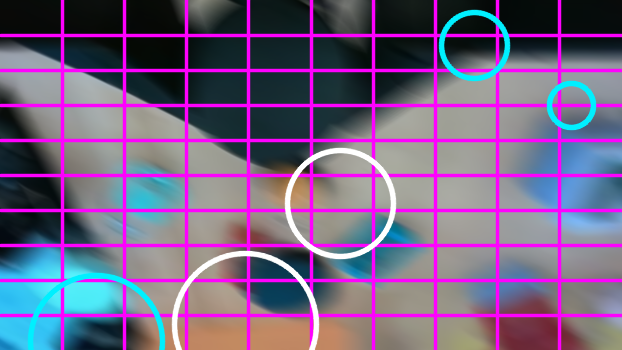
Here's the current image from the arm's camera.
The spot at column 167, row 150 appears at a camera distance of 9 in.
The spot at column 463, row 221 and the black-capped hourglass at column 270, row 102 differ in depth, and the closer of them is the black-capped hourglass at column 270, row 102.
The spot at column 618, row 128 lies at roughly 8 in from the camera.
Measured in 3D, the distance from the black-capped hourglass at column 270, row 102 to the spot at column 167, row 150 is 7 in.
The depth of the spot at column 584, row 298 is 13 in.
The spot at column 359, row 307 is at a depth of 13 in.
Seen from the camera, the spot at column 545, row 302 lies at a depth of 10 in.
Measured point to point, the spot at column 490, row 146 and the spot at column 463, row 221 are 3 in apart.
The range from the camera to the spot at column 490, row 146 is 9 in.
